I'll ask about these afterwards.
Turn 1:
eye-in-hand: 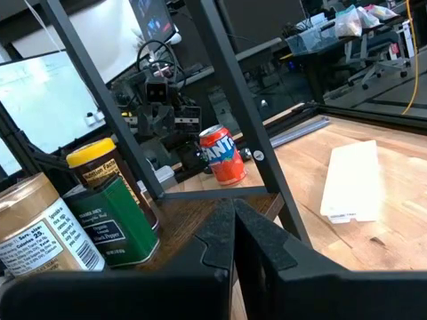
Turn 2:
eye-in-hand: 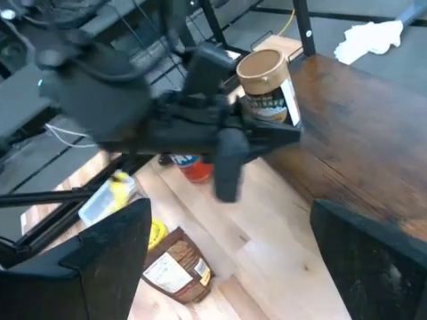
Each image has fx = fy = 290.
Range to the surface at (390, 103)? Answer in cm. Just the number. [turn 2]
37.4
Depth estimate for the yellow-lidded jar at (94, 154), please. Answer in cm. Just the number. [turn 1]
27.0
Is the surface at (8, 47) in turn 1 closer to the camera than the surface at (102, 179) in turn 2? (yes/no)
no
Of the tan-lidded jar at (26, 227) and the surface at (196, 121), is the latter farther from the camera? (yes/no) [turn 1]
yes
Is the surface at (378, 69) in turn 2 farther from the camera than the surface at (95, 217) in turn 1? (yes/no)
yes
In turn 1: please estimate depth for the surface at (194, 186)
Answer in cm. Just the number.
69.9
